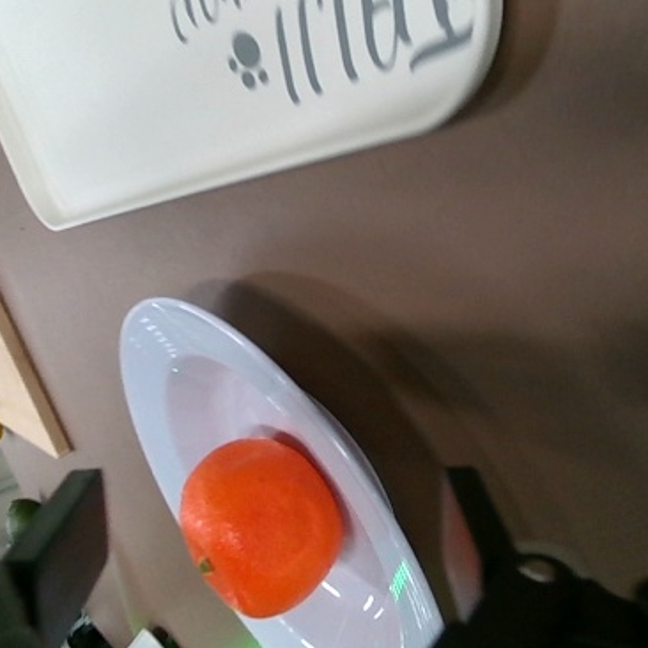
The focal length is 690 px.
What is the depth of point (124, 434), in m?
0.545
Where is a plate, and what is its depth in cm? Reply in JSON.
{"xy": [202, 386], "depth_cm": 33.4}
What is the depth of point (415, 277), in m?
0.215
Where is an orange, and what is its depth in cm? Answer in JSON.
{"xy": [262, 519], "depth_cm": 28.0}
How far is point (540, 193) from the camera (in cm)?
16.9
